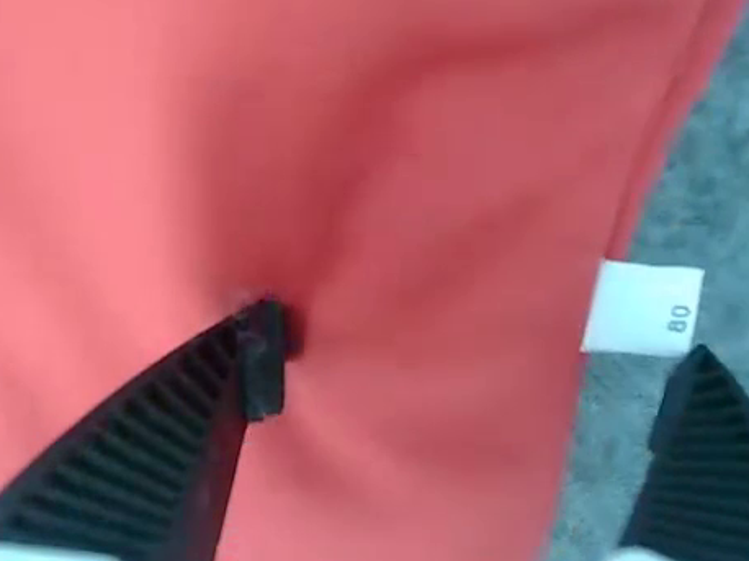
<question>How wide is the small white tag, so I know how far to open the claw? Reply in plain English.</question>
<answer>The width of the small white tag is 20 mm.</answer>
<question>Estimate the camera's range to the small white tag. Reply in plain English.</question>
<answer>Judging by eye, the small white tag is 132 mm from the camera.</answer>
